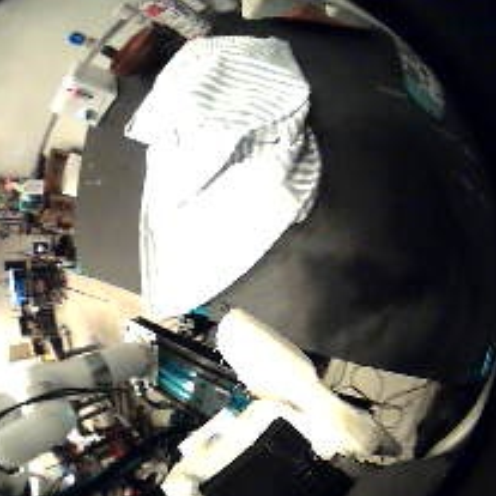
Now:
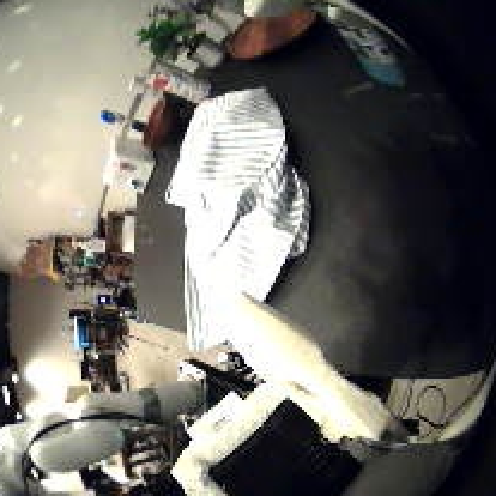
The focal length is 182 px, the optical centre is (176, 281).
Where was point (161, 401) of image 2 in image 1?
[110, 367]
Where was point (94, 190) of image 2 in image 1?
[40, 123]
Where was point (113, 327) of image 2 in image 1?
[50, 278]
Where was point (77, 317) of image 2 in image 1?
[13, 269]
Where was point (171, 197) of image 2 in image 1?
[132, 131]
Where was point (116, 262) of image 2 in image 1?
[54, 206]
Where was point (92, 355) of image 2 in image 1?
[30, 310]
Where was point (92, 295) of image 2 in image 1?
[27, 244]
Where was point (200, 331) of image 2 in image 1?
[159, 295]
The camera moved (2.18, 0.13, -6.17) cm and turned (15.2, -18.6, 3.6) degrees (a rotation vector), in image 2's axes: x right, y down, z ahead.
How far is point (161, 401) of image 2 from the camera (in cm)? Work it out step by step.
In image 1: (110, 367)
Lens distortion: too large to triangulate
Estimated depth ≈ 40.5 cm
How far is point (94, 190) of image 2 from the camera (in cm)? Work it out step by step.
In image 1: (40, 123)
Lens distortion: too large to triangulate
Estimated depth ≈ 127.9 cm
